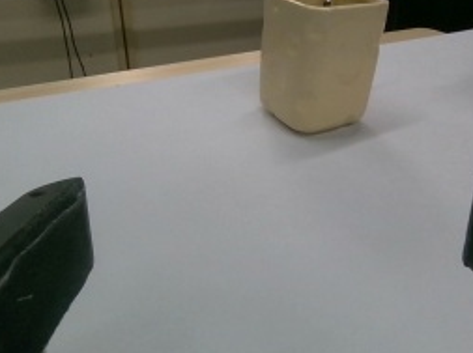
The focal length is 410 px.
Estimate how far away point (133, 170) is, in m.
0.30
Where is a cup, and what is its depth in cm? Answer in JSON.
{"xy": [320, 40], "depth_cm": 30.2}
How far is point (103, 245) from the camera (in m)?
0.24
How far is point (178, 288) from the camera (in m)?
0.21
